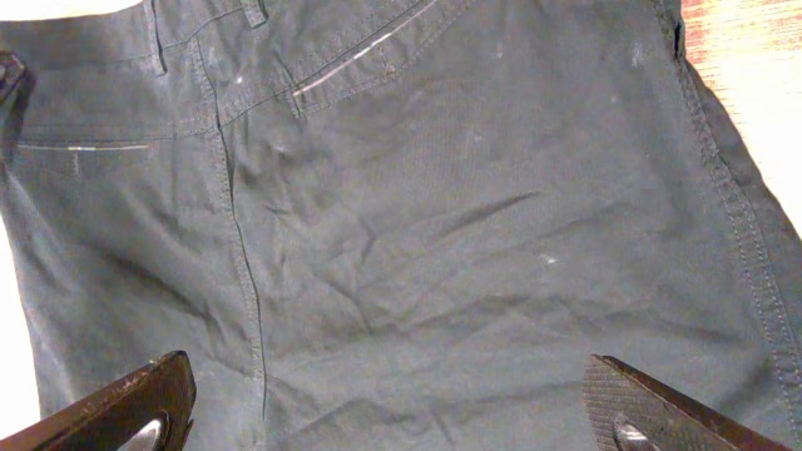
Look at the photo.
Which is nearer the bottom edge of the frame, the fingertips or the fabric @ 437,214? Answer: the fingertips
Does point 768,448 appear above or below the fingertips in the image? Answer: below
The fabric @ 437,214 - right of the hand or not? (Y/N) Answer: Y
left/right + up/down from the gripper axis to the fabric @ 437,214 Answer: 0.9 inches right, 1.0 inches down
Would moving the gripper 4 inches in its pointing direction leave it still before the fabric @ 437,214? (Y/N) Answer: Y
